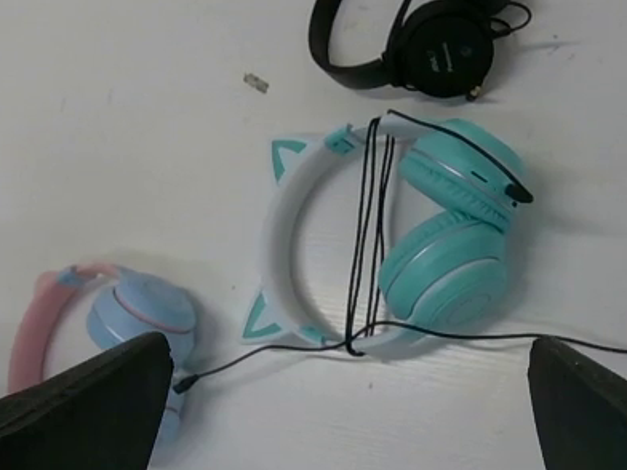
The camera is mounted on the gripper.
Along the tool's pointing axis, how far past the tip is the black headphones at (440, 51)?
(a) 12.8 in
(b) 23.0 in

(a) 12.8 in

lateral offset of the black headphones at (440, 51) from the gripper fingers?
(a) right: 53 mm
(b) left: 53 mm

(a) right: 53 mm

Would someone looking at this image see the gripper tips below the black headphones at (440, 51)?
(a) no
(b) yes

(b) yes

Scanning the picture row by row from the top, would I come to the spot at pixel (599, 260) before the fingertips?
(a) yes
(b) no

(a) yes

